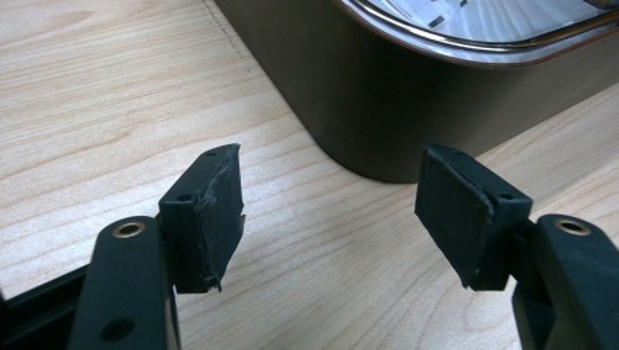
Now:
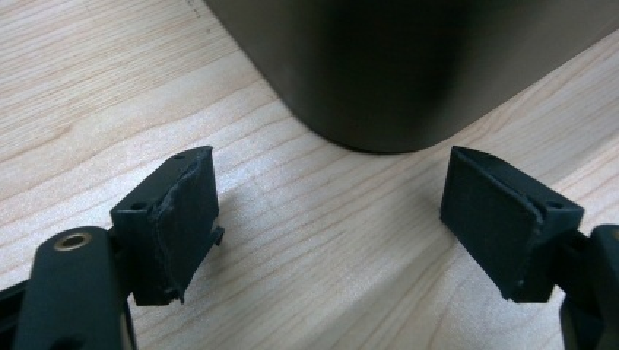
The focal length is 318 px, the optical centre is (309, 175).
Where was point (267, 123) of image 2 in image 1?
[295, 148]
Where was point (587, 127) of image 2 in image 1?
[544, 179]
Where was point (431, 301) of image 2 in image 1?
[423, 301]
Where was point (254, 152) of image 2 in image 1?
[284, 170]
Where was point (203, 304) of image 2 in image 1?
[237, 288]
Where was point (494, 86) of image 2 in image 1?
[476, 138]
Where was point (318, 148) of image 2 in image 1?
[336, 172]
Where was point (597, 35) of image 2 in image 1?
[550, 112]
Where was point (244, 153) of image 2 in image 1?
[275, 170]
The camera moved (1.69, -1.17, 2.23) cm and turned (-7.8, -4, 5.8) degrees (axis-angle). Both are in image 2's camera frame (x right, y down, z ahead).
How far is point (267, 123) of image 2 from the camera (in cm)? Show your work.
In image 1: (295, 148)
Lens distortion: small
With the camera's turn undone = (295, 148) rotated by (7.8, 4, -5.8) degrees = (312, 104)
Shift in x = 312 − 267 = 45 px
Pixels from centre = 312 − 309 = 3 px
Depth = (focal length × move right − pixels from centre × move ahead) / shift = (318 × 1.69 − 3 × 2.23) / 45 = (537.42 − 6.69) / 45 = 530.73 / 45 = 11.8 cm
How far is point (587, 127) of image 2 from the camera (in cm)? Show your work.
In image 1: (544, 179)
Lens distortion: small
With the camera's turn undone = (544, 179) rotated by (7.8, 4, -5.8) degrees = (581, 108)
Shift in y = 108 − 127 = -19 px
Pixels from centre = 108 − 175 = -67 px
Depth = (focal length × move down − pixels from centre × move ahead) / shift = (318 × (-1.17) − (-67) × 2.23) / (-19) = (-372.06 − (-149.41)) / (-19) = -222.65 / (-19) = 11.7 cm
